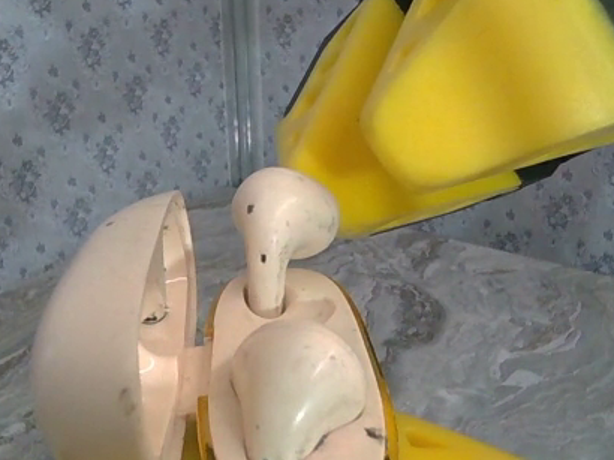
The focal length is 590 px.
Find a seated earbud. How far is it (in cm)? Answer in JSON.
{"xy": [285, 215], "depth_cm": 8.7}
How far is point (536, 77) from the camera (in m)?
0.083
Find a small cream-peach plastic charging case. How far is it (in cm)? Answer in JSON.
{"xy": [122, 376], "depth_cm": 6.4}
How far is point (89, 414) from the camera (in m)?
0.064
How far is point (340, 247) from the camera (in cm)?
71.1
